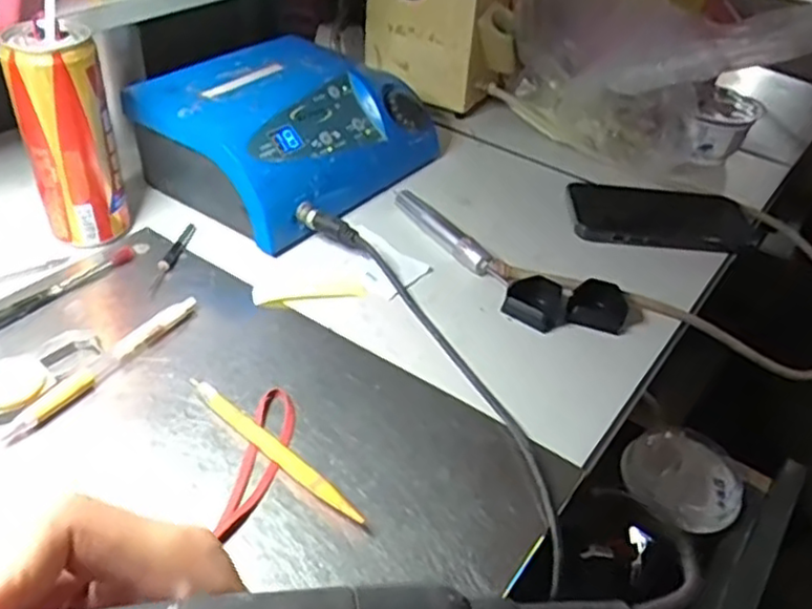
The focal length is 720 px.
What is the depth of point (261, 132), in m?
0.573
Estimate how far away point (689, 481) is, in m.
0.536
